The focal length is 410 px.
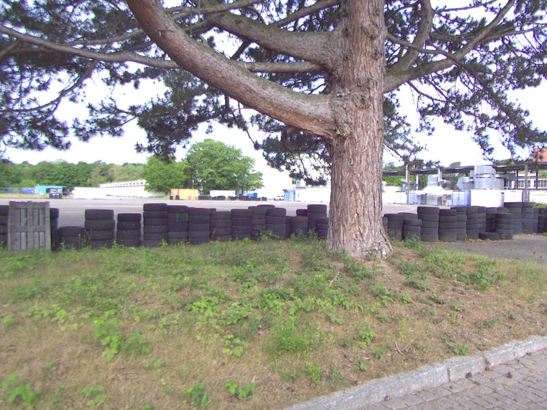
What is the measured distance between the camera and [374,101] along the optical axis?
665 centimetres

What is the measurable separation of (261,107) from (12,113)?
4855 millimetres

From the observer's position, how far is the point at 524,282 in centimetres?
583

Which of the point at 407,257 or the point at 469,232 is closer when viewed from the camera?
the point at 407,257

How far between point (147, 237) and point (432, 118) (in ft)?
32.4

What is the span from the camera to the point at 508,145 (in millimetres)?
9888

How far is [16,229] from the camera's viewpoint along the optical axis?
9.10 meters

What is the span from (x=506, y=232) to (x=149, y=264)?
13.2m

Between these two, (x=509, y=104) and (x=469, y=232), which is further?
(x=469, y=232)

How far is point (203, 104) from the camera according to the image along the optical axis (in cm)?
1153

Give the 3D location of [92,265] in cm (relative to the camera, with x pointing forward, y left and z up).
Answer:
(665, 291, -94)

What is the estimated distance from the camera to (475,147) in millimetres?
9743

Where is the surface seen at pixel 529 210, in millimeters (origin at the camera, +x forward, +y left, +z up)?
(16704, -10781, -236)

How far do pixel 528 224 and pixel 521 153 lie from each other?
7.94 meters

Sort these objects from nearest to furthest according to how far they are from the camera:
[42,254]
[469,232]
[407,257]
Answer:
1. [407,257]
2. [42,254]
3. [469,232]

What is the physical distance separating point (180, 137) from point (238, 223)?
2.91 metres

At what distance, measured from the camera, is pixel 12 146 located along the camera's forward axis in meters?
7.45

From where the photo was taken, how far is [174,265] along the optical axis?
7002 millimetres

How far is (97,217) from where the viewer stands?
1015cm

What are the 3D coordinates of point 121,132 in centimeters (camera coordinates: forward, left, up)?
(1020, 377, 172)

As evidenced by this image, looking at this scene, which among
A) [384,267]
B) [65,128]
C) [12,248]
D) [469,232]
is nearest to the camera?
[384,267]

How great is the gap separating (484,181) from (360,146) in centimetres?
6718
